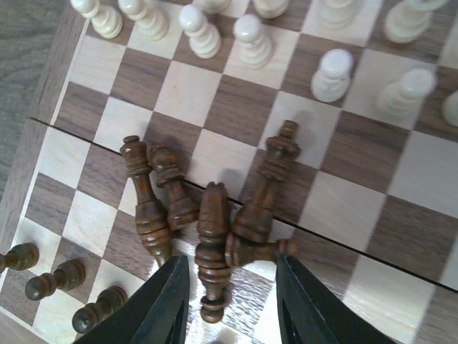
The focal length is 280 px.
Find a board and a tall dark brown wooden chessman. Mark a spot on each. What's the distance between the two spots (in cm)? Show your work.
Board: pixel (368, 203), depth ≈ 12.3 cm
Tall dark brown wooden chessman: pixel (183, 211), depth ≈ 12.9 cm
Difference across the image ≈ 8.3 cm
Depth difference = 12.9 - 12.3 = 0.6 cm
Total distance = sqrt(difference across the image^2 + depth difference^2) = sqrt(8.3^2 + 0.6^2) = 8.3 cm
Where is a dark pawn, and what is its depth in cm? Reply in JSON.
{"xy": [88, 317], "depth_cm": 12.9}
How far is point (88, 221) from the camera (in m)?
0.160
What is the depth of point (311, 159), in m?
0.130
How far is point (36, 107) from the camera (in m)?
0.173
